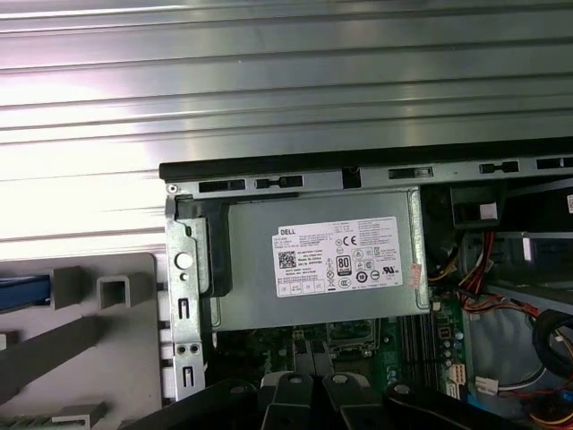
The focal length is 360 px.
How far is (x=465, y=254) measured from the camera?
1.197 feet

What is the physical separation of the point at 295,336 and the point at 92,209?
0.813 feet

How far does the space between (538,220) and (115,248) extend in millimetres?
388

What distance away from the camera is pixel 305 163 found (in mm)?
207

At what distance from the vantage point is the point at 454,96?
0.39 metres

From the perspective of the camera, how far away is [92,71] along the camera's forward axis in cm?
37.7

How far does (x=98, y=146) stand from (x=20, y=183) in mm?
90

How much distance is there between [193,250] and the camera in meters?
0.20

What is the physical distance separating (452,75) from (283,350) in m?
0.35

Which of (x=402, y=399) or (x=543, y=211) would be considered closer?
(x=402, y=399)

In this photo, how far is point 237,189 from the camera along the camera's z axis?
20.7cm

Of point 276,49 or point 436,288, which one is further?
point 276,49

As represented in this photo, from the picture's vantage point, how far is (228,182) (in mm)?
207

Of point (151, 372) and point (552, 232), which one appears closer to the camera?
point (552, 232)

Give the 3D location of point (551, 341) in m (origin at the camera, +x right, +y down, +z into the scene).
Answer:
(0.250, 0.115, 0.329)

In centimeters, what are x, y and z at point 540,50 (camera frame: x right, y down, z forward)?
(28.5, -19.0, 39.3)

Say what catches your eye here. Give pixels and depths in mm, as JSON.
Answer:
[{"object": "grey fixture", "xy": [108, 350], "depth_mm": 358}, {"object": "power supply", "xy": [327, 263], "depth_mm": 216}]

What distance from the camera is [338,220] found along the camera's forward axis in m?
0.22
